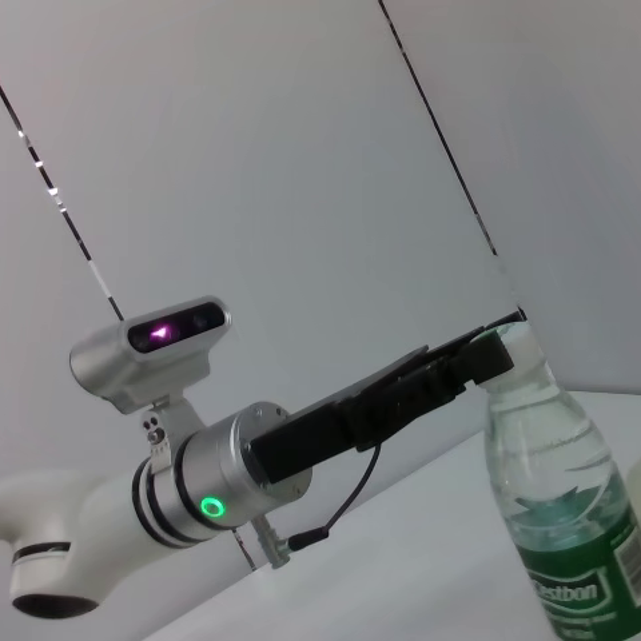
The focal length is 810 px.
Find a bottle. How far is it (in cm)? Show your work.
Position in the image: (557, 484)
Edge pixels: (502, 516), (617, 471)
Size in pixels = sqrt((617 - 502)**2 + (516 - 471)**2) = 123 px
Real size ~ 6.0 cm
Depth = focal length * real size / size in pixels = 810 * 6.0 / 123 = 39.5 cm
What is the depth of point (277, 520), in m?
0.867
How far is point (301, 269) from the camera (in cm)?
86.4
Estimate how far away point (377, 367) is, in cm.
89.6
